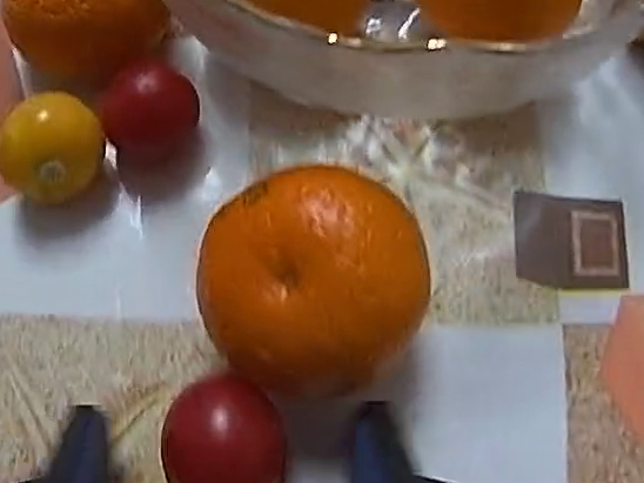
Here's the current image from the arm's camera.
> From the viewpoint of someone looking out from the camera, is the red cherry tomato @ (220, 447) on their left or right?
left
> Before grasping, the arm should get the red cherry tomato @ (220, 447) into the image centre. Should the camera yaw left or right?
left
